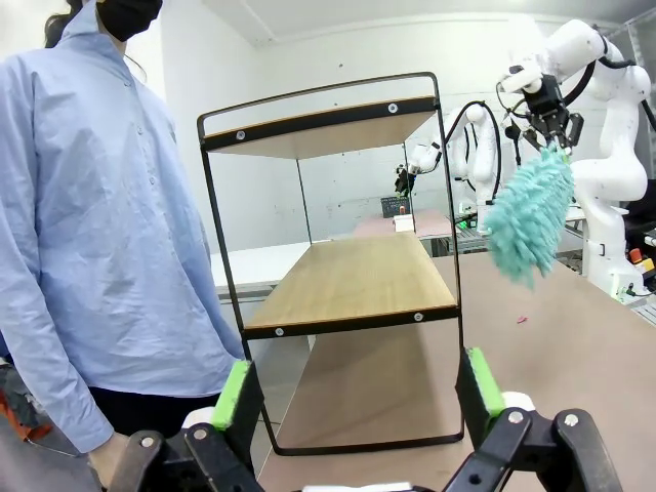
Of the spot at <211, 149> and the spot at <138, 130>, the shallower in depth is the spot at <211, 149>.
The range from the camera to the spot at <90, 403> is 0.339 metres.
The spot at <54, 149> lies at roughly 0.354 metres from the camera.
The spot at <479, 152> sits 1.816 metres from the camera.
From where the picture was taken, the spot at <103, 402> is about 0.419 metres away.
The camera's distance to the spot at <110, 359> comes out to 0.408 metres.
The 3D distance between the spot at <110, 359> and the spot at <103, 402> comes to 0.077 metres.
